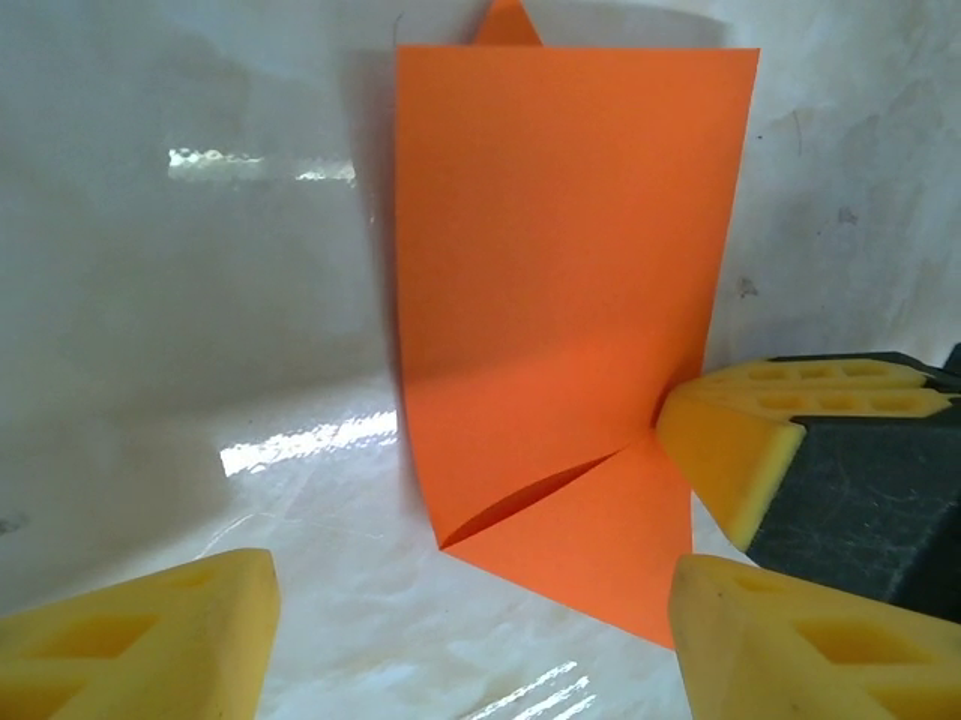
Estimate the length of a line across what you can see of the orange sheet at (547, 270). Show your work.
Physical size ≈ 12.2 cm
Opposite edges: (506, 576), (578, 50)
Apparent size = sqrt((578 - 506)^2 + (576 - 50)^2) = 531 px
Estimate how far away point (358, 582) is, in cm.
12.8
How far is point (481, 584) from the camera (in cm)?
14.9
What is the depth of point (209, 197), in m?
0.089
